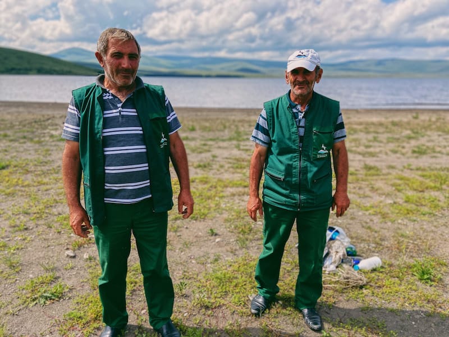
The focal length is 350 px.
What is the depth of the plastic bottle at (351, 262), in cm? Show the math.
Endpoints: (342, 259), (362, 259)
Physical size ≈ 30.0 cm
Size in pixels = 362 - 342 = 20 px
Distance = focal length · physical size / size in pixels = 350 · 30.0 / 20 = 525.0 cm
